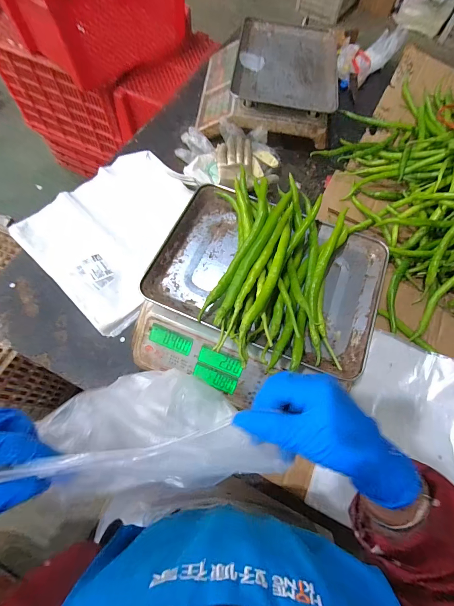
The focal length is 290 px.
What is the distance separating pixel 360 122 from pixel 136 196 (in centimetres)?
59.6

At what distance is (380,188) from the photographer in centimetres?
66.3

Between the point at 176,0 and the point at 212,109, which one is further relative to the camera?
the point at 176,0

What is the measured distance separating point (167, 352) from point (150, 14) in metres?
1.233

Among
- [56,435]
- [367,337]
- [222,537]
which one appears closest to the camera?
[222,537]

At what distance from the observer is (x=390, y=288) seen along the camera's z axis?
0.553 meters

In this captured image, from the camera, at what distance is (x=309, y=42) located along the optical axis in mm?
735

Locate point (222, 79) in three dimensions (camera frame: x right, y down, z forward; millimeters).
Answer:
(-12, -566, 746)

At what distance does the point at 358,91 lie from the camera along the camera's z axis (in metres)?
0.816

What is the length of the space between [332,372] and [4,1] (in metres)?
1.513

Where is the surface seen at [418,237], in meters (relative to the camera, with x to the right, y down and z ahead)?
(0.380, -0.130, 0.584)

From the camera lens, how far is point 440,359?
1.650ft

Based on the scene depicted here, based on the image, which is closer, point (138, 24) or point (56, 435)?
point (56, 435)

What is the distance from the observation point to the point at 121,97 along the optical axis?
1105mm

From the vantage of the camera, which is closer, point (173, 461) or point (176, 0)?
point (173, 461)

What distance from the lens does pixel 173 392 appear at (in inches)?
10.84

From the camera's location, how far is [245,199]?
47.1cm

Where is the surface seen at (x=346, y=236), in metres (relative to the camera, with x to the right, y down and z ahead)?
(0.183, -0.102, 0.452)

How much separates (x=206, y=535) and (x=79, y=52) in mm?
1334

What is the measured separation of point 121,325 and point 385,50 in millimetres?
1007

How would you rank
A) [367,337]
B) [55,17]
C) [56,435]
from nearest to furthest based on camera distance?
[56,435] → [367,337] → [55,17]

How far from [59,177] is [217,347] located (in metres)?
1.777

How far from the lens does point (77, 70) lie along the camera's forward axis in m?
1.006
